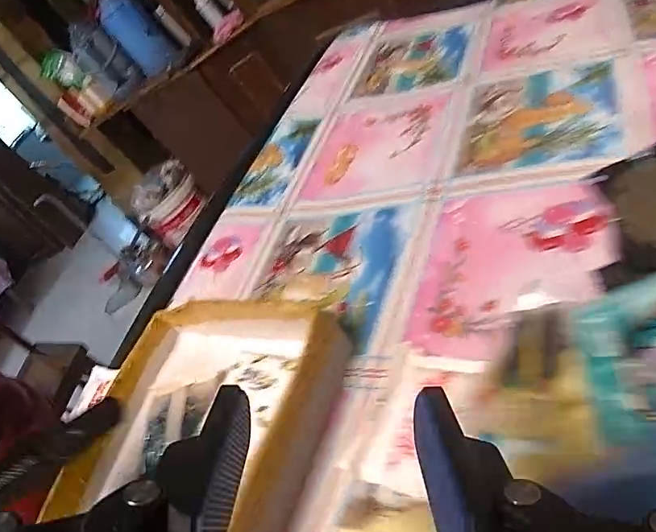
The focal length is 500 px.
Locate any box with one point.
Answer:
(313, 360)
